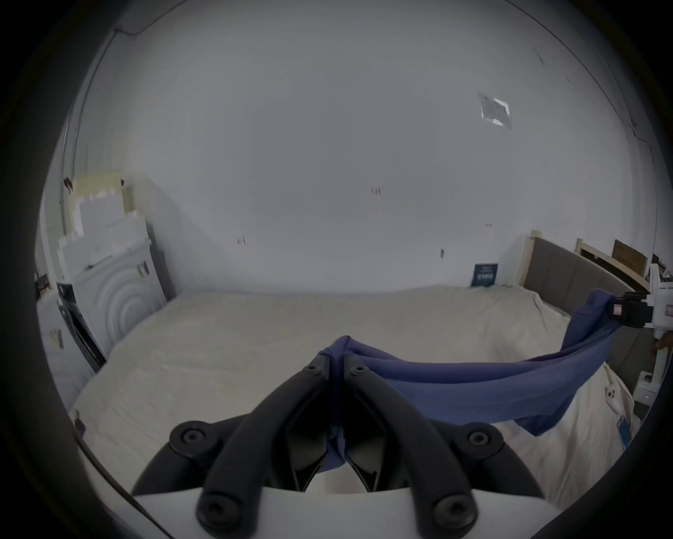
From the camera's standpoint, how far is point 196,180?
0.784 meters

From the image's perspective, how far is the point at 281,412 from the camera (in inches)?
2.29

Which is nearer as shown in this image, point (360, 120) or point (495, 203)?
point (360, 120)

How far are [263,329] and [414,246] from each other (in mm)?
727

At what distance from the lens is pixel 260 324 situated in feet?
2.266

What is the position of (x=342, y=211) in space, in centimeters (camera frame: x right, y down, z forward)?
(2.2, -25.3, 82.8)

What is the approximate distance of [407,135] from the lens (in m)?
0.685

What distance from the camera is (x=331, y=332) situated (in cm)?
65.1

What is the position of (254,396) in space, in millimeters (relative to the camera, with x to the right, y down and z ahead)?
(-206, 315, 405)

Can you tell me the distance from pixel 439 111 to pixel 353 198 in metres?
0.591

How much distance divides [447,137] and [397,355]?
2.981ft

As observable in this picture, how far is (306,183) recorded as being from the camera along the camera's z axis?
31.07 inches

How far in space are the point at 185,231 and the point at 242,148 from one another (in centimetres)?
56.3

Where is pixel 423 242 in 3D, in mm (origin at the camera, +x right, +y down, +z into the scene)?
(401, -128, 862)

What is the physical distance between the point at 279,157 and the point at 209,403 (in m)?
0.912

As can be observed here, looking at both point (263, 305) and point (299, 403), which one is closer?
point (299, 403)

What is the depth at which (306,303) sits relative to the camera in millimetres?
836

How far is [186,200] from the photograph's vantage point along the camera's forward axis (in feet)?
2.704

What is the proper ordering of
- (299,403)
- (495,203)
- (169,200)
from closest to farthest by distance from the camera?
(299,403) → (495,203) → (169,200)

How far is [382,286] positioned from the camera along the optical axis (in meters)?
0.948

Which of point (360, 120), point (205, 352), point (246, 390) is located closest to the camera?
point (246, 390)

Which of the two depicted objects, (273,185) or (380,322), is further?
(273,185)

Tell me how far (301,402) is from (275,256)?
2.966 ft
